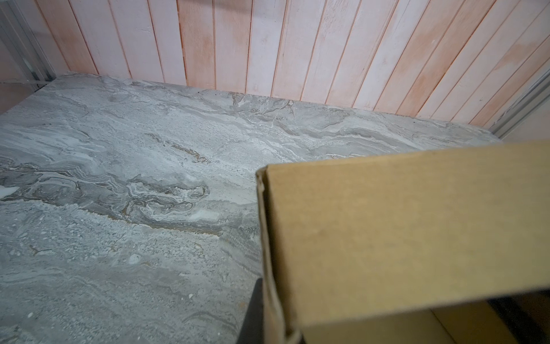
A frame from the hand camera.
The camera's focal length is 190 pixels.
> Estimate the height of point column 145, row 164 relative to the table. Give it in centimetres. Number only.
0.0
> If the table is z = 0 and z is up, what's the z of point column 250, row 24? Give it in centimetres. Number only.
12.8
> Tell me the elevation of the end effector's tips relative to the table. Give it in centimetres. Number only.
11.8
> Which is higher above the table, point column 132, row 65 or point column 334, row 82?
point column 334, row 82
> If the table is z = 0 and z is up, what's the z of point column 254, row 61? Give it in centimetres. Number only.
6.7
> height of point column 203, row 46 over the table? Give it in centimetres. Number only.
7.9
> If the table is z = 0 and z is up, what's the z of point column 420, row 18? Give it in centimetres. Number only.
19.1
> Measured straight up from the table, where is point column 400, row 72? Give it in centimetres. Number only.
9.5
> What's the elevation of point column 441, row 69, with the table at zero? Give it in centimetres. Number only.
11.3
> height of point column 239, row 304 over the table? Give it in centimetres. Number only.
0.0
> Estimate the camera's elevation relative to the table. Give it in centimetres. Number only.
22.0
